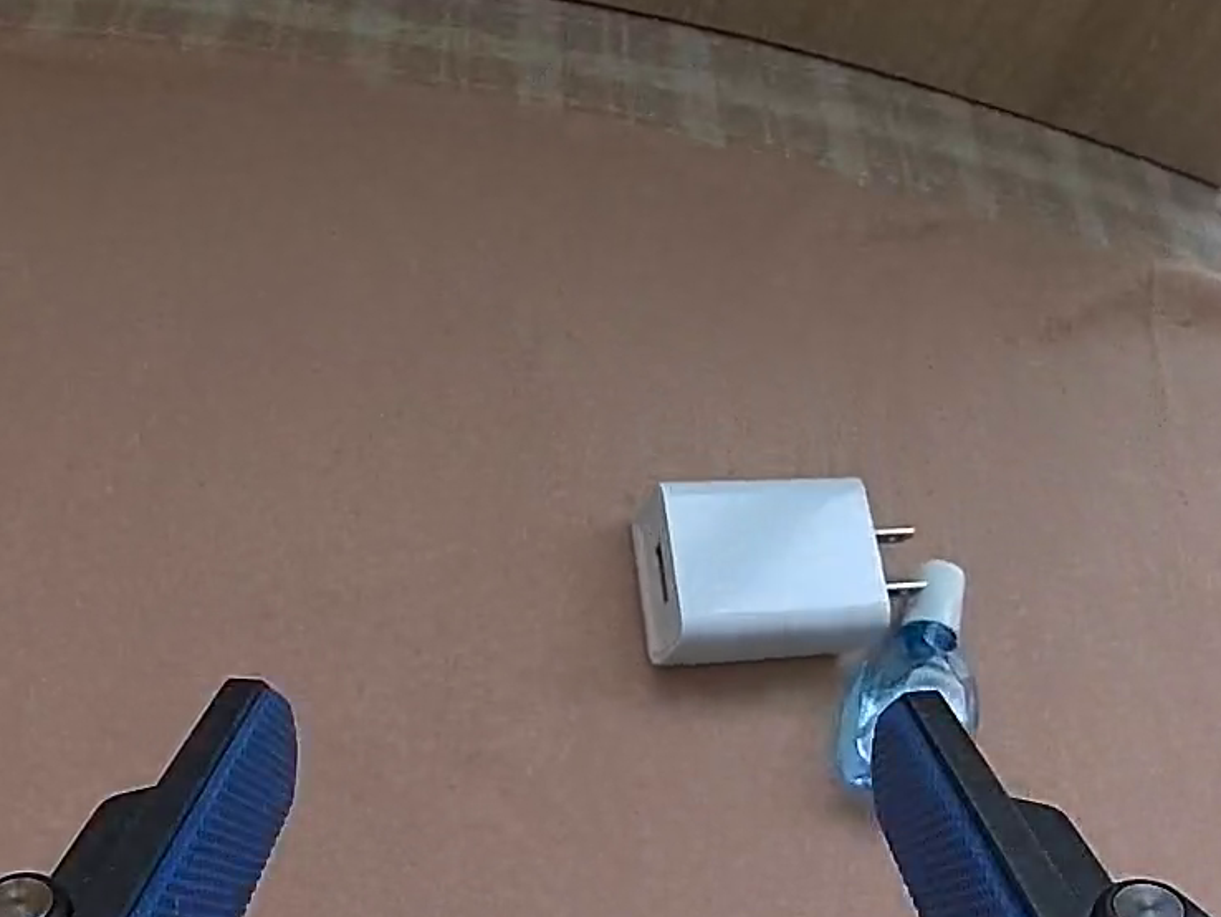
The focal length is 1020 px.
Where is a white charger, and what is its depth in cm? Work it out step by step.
Pixel: (740, 568)
Edge pixels: (638, 576), (882, 559)
Span in pixels = sqrt((882 - 638)^2 + (576 - 559)^2) = 245 px
Real span ≈ 5.0 cm
Distance = focal length * real span / span in pixels = 1020 * 5.0 / 245 = 20.8 cm
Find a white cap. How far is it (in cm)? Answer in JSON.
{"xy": [942, 583], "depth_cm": 20.3}
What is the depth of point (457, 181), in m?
0.25
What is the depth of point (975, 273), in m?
0.28
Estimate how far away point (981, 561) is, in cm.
23.5
